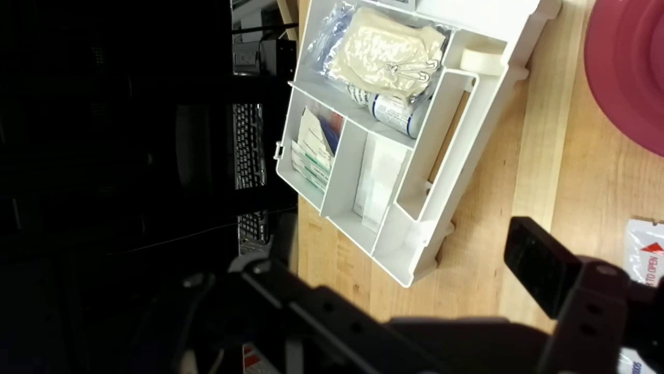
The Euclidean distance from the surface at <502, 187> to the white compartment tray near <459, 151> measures 5.0 centimetres.
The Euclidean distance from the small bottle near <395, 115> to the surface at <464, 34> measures 7.6 centimetres.
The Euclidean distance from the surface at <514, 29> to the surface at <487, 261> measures 16.8 centimetres.
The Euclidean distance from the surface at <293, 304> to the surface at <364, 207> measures 27.5 centimetres.
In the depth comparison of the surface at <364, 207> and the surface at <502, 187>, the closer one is the surface at <502, 187>.
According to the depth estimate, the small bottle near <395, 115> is 29.8 centimetres from the camera.
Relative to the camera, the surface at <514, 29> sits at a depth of 22.1 centimetres.
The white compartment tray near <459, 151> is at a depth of 26.1 centimetres.
